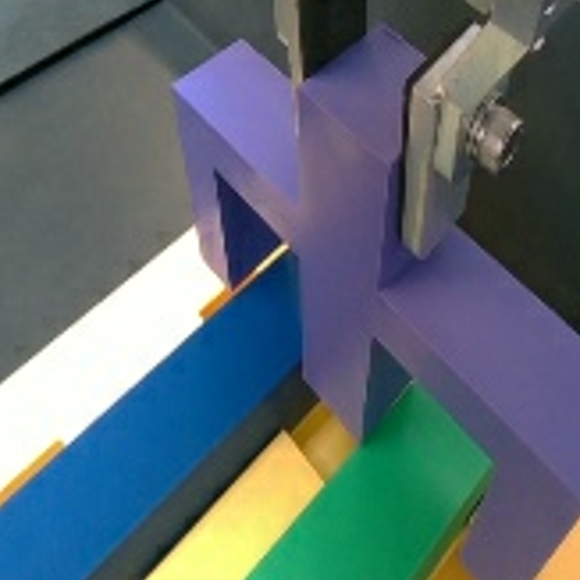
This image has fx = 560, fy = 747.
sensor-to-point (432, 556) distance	18.6 cm
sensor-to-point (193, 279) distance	27.4 cm
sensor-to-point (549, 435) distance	13.2 cm
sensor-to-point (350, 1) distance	14.4 cm
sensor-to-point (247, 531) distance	21.2 cm
